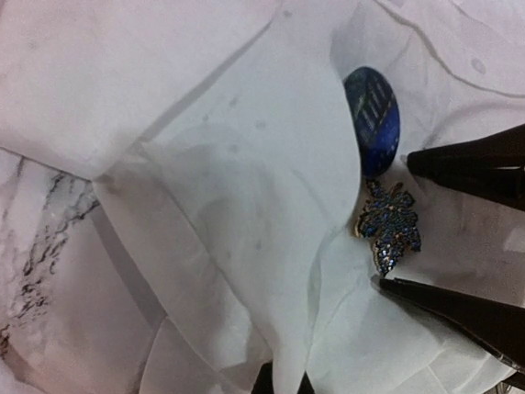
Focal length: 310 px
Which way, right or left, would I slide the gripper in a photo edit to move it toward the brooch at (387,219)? right
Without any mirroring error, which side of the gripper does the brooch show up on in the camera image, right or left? right
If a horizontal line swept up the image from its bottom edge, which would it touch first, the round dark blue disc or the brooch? the brooch
